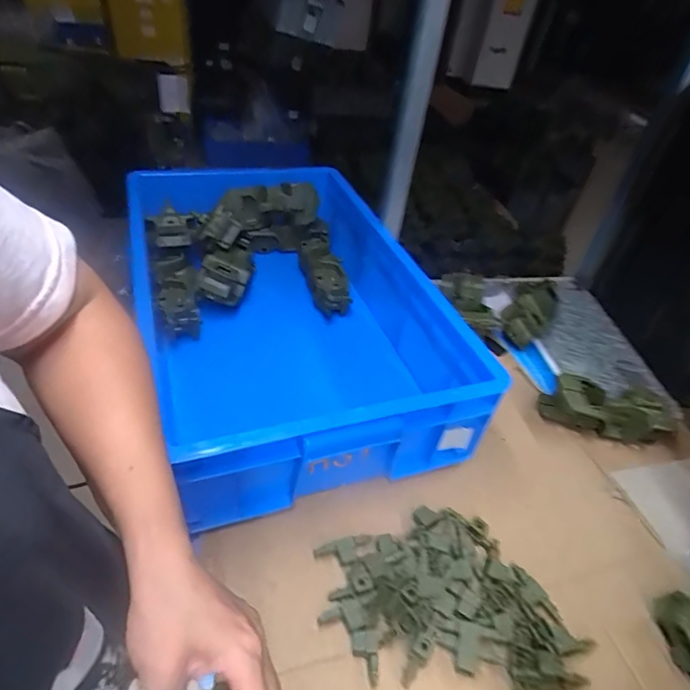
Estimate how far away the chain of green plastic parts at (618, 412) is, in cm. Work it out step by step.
Edges: (538, 397), (677, 424)
Physical size: about 20.9 cm
Size in pixels = sqrt((677 - 538)^2 + (424 - 397)^2) = 142 px
Focal length: about 480 px
Distance from the camera = focal length * physical size / size in pixels = 480 * 20.9 / 142 = 70.6 cm
